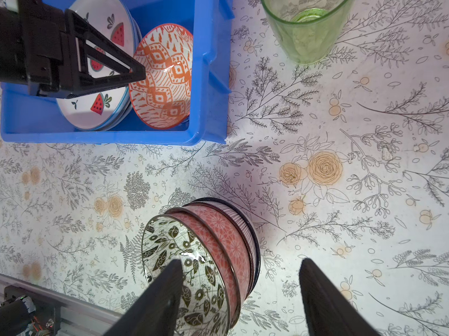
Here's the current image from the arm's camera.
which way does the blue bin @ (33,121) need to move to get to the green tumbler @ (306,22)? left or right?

right

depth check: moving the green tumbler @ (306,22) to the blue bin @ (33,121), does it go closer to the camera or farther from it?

farther

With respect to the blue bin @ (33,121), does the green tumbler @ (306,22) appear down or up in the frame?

up

